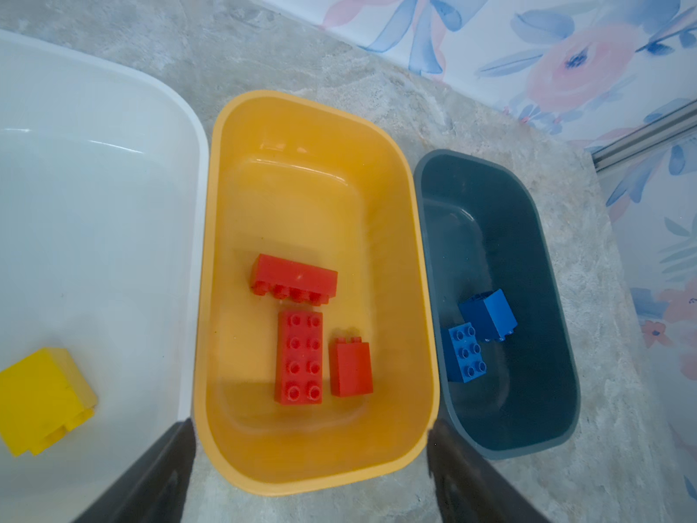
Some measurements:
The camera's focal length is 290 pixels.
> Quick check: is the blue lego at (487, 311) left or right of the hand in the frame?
right
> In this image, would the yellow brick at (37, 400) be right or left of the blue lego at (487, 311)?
left
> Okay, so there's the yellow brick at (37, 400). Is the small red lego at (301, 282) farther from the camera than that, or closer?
farther
